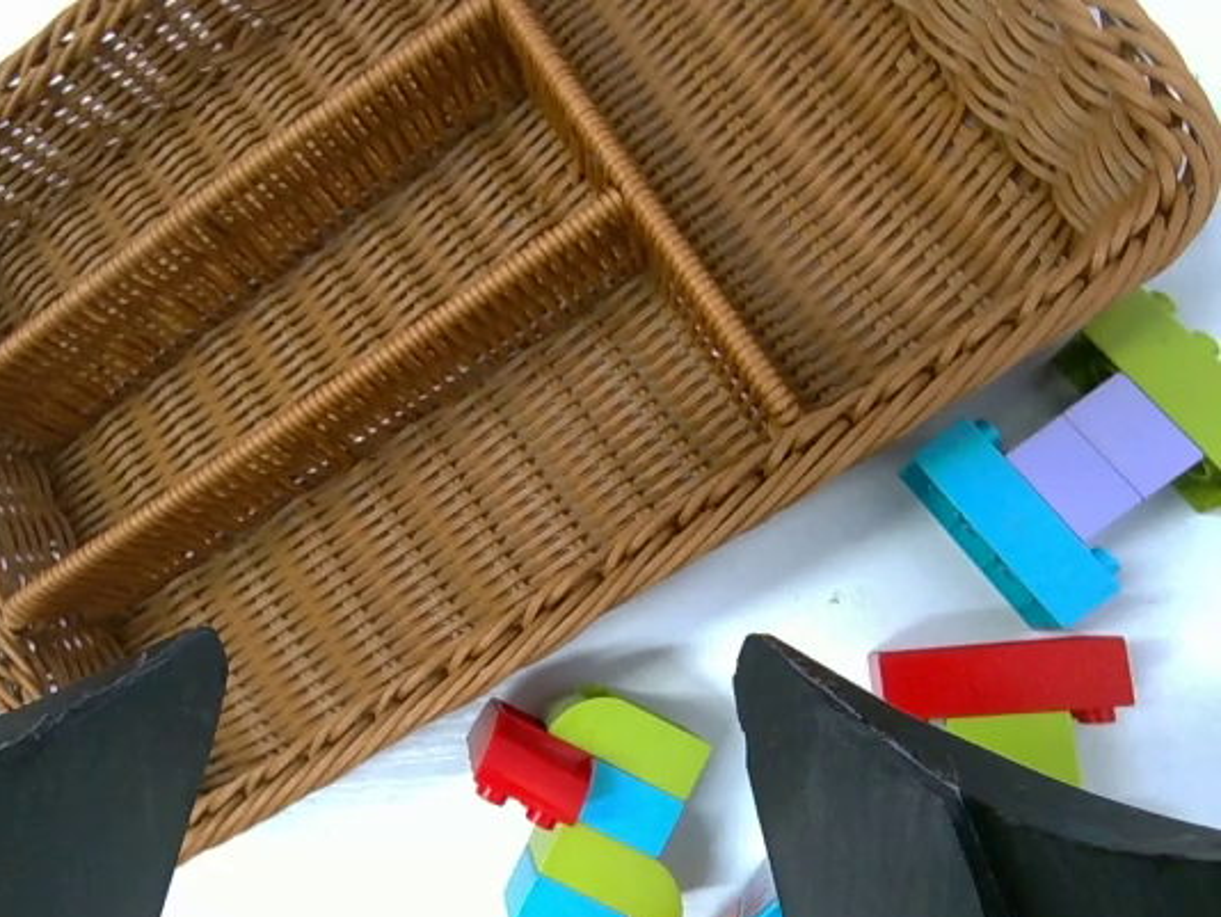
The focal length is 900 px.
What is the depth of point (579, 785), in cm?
26.4
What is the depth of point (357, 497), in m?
0.34
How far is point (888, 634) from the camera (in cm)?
28.8
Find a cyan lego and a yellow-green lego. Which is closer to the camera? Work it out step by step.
Cyan lego: at (1055, 581), depth: about 24.8 cm
Yellow-green lego: at (613, 874), depth: about 27.6 cm
Compare the depths: 24.8 < 27.6
Answer: cyan lego
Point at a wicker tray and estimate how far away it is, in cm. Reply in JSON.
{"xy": [136, 319], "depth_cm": 33.6}
